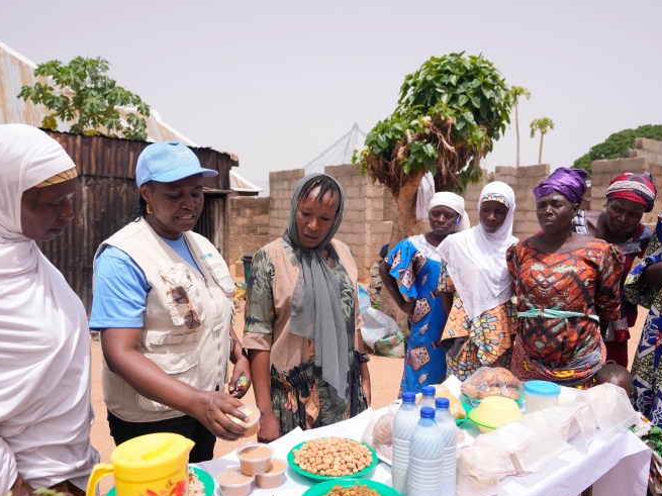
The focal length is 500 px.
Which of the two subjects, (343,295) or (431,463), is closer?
(431,463)

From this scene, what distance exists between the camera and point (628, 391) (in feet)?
8.28

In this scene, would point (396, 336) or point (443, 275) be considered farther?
point (396, 336)

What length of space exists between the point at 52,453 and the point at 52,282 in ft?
1.77

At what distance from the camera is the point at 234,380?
2.21 m

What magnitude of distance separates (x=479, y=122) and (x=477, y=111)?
138 millimetres

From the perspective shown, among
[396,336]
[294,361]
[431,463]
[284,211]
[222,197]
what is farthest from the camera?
[284,211]

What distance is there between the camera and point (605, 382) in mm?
2474

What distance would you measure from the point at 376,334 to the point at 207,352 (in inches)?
206

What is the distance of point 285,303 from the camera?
7.22 ft

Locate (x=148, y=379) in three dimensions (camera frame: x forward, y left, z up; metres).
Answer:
(1.57, 0.57, -0.41)

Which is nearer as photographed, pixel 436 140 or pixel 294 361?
pixel 294 361

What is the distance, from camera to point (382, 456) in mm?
1768

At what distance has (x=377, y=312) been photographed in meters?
7.01

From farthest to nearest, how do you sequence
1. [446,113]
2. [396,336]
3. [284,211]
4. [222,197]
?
1. [284,211]
2. [222,197]
3. [396,336]
4. [446,113]

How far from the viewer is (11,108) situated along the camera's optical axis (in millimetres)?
13687

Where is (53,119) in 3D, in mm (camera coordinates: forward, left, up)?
(10276, 5491, 2531)

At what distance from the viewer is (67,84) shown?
10.2 meters

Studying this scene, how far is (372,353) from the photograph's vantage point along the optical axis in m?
7.12

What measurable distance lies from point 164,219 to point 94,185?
7.13m

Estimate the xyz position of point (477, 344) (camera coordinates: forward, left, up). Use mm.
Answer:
(3132, -941, -622)

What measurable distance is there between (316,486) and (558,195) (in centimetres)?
204

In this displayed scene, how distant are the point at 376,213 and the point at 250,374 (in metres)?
8.96
